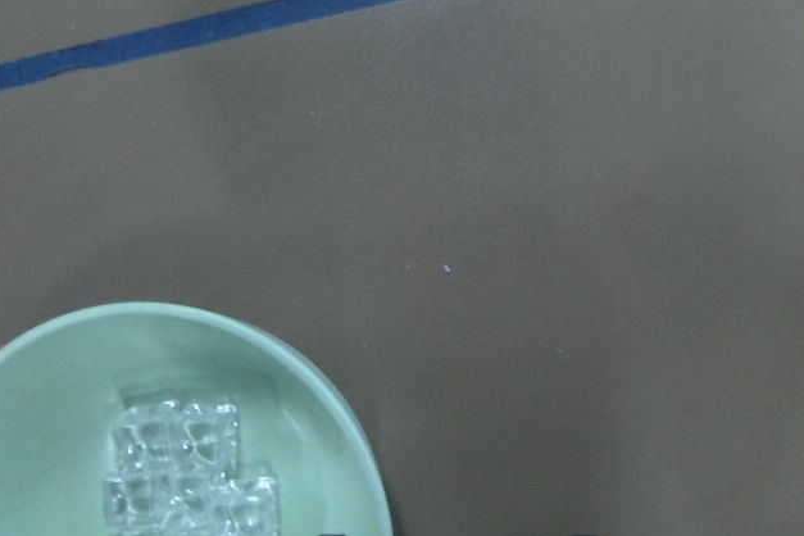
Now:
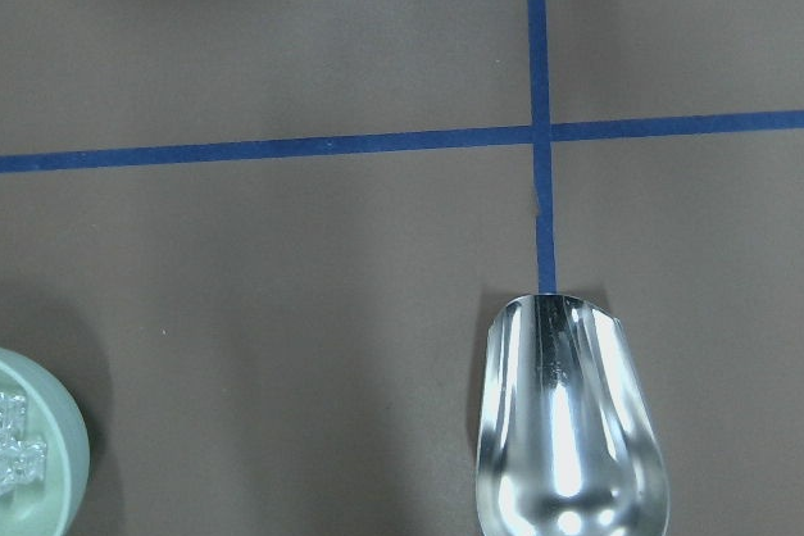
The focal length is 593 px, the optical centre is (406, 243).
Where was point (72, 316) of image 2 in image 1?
[294, 264]
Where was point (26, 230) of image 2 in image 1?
[205, 138]
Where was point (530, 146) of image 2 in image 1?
out of view
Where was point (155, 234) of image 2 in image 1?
[413, 111]
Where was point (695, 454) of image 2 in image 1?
out of view
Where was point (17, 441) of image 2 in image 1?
[228, 481]
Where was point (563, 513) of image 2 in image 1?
out of view
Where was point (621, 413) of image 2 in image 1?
out of view
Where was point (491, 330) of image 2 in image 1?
out of view
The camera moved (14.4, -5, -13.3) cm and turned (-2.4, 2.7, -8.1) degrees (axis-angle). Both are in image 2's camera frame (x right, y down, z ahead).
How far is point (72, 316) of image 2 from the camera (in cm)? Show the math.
Same point in image 1: (294, 264)
Lens distortion: small
With the camera's turn undone = (294, 264) rotated by (2.4, -2.7, 8.1) degrees = (265, 221)
Parallax in x = 265 − 72 = 193 px
Pixels from centre = 265 − 406 = -141 px
Depth = (focal length × move right − pixels from centre × move ahead) ÷ parallax = (593 × 14.4 − (-141) × (-13.3)) ÷ 193 = (8539.2 − 1875.3) ÷ 193 = 6663.9 ÷ 193 = 34.5 cm
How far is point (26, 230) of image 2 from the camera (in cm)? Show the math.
Same point in image 1: (205, 138)
Lens distortion: small
With the camera's turn undone = (205, 138) rotated by (2.4, -2.7, 8.1) degrees = (190, 80)
Parallax in x = 190 − 26 = 164 px
Pixels from centre = 190 − 406 = -216 px
Depth = (focal length × move right − pixels from centre × move ahead) ÷ parallax = (593 × 14.4 − (-216) × (-13.3)) ÷ 164 = (8539.2 − 2872.8) ÷ 164 = 5666.4 ÷ 164 = 34.6 cm
